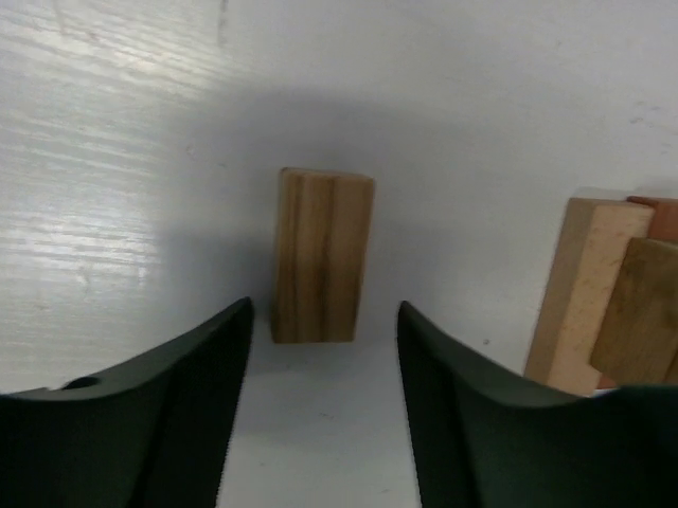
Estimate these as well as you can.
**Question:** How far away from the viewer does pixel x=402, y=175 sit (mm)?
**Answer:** 152

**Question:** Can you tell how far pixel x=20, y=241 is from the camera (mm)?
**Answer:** 129

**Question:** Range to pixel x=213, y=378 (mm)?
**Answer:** 105

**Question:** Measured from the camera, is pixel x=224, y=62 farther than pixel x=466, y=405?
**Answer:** yep

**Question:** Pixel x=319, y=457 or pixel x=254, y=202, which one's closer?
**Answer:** pixel x=254, y=202

